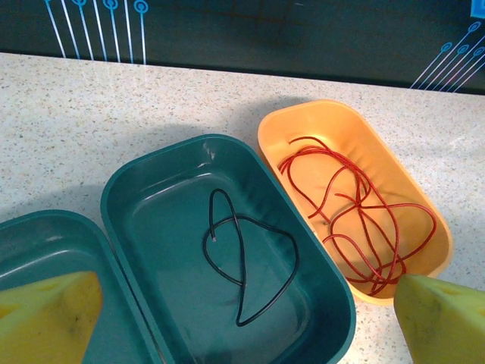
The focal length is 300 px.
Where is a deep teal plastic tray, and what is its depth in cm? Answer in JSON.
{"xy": [155, 199], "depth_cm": 33.5}
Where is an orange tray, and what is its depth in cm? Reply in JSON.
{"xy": [329, 120], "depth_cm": 41.5}
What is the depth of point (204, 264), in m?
0.314
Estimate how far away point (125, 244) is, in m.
0.278
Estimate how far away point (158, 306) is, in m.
0.279
